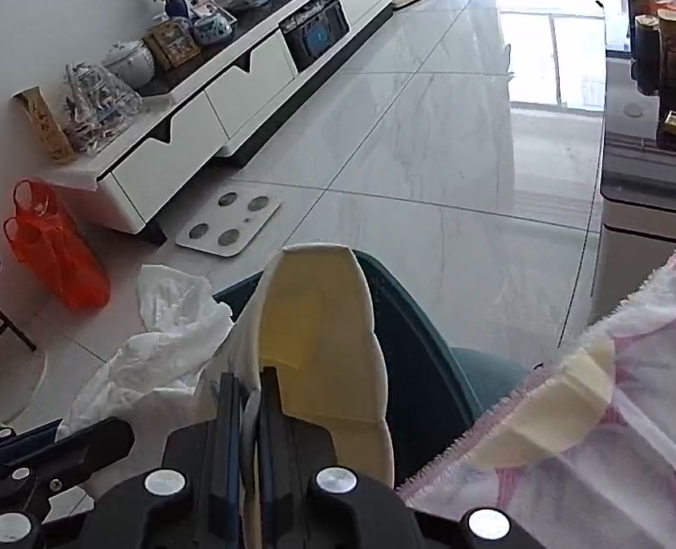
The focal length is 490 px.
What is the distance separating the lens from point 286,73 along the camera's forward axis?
180.0 centimetres

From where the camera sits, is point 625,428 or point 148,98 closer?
point 625,428

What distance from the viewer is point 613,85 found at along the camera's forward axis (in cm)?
78.9

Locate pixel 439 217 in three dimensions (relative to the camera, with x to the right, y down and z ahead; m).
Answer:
(0.267, -0.145, 1.259)

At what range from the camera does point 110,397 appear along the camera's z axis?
175mm

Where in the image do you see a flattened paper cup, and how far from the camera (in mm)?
[328,337], 134 mm

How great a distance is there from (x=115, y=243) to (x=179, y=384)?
1565mm

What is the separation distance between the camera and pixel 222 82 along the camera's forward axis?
5.070 ft

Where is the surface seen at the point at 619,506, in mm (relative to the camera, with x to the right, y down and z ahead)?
(87, 68, 118)

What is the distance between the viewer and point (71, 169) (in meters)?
1.286

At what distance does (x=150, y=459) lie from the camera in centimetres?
16.7

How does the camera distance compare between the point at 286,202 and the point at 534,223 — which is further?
the point at 286,202

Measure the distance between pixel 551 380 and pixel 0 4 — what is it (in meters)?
1.724

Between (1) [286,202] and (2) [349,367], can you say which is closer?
(2) [349,367]

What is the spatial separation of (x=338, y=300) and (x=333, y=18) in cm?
216.0

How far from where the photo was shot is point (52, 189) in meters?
1.302

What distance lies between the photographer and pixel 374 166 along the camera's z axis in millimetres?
1498

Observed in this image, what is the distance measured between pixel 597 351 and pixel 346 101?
1835 millimetres
